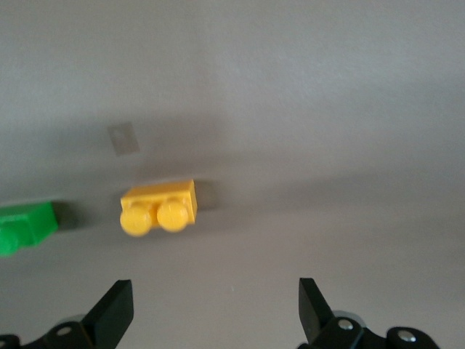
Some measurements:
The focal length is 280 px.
(1) If the camera swivels sideways, in which direction, right or left, does the green brick at (26, 226) get centred before it is lost?
Solution: left
(2) Would a small pan to the right move the green brick at (26, 226) closer to the edge of the picture?
Solution: yes
(3) If the image were flipped top to bottom before planning, on which side, right or left, would the yellow block at (158, 210) appear?
Solution: left
